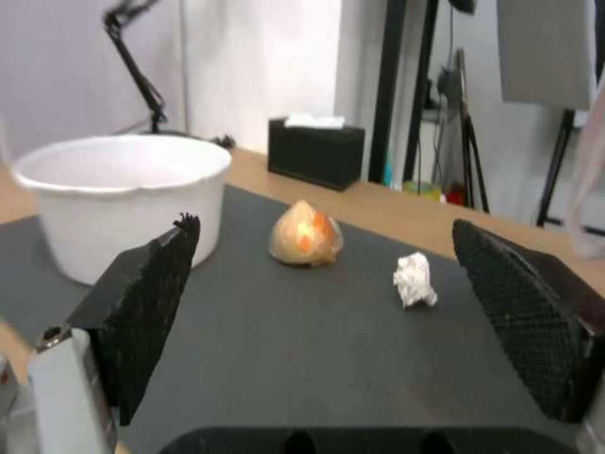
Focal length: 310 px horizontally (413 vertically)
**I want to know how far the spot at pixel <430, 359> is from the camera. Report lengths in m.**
It's 0.290 metres away.

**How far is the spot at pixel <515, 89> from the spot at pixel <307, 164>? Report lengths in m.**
I get 1.468 metres.

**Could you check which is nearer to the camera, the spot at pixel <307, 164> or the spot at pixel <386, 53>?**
Closer: the spot at pixel <307, 164>

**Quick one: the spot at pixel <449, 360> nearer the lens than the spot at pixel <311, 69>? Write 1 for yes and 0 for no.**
1

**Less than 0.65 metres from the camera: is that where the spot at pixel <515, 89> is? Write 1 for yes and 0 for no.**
0

